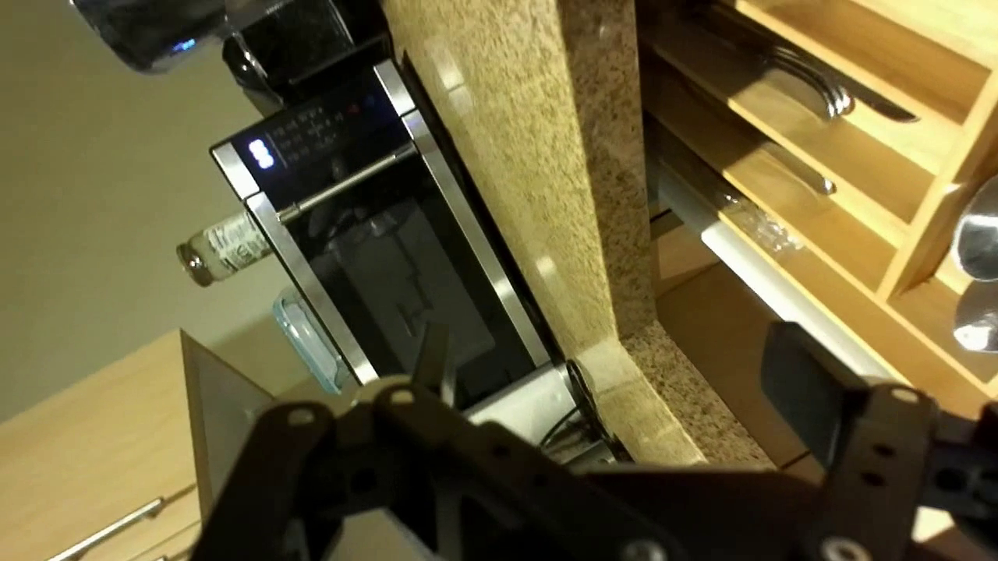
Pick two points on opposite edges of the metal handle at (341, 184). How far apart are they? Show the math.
Real size ≈ 20.2 cm
Edge pixels: (278, 219), (414, 145)
Apparent size = sqrt((414 - 278)^2 + (219 - 145)^2) = 155 px
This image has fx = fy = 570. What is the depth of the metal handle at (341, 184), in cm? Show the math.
Distance = focal length * real size / apparent size = 570 * 20.2 / 155 = 74.3 cm
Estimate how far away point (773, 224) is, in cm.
37.0
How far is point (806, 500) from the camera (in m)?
0.09
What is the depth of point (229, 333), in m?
1.47
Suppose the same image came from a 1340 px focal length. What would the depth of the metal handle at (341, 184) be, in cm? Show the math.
Distance = focal length * real size / apparent size = 1340 * 20.2 / 155 = 174.6 cm
